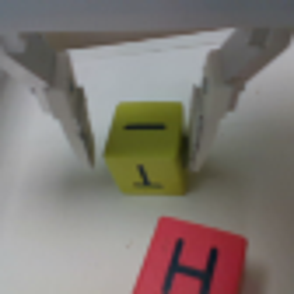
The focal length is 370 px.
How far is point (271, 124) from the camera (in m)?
0.213
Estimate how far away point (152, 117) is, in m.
0.192
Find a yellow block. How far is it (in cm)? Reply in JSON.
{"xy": [148, 148], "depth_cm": 18.3}
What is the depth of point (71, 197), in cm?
20.8
